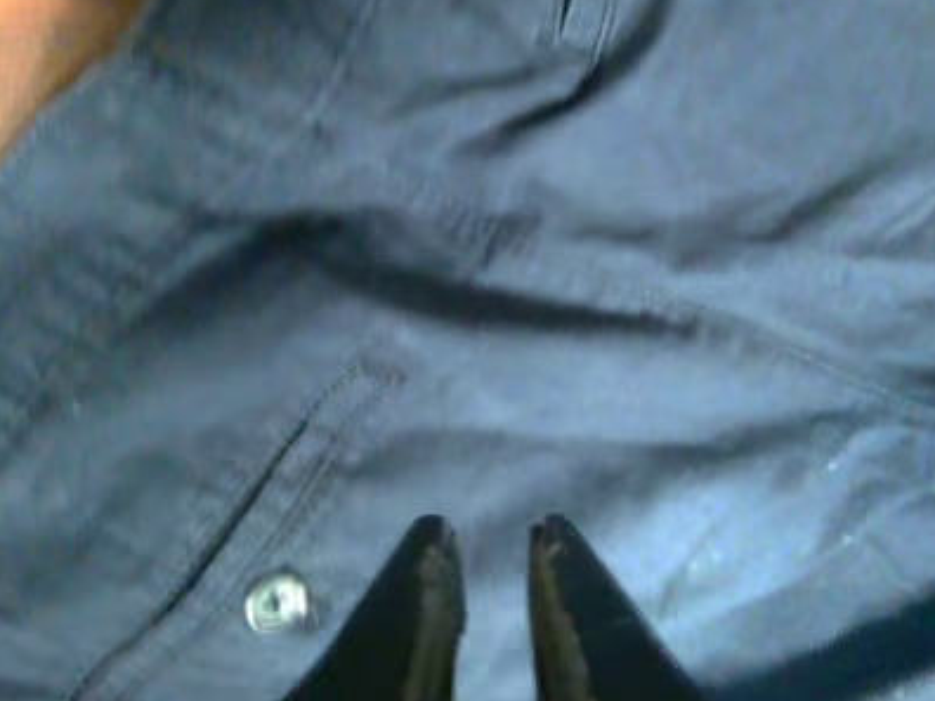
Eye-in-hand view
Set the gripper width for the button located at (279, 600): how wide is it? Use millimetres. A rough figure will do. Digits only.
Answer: 19
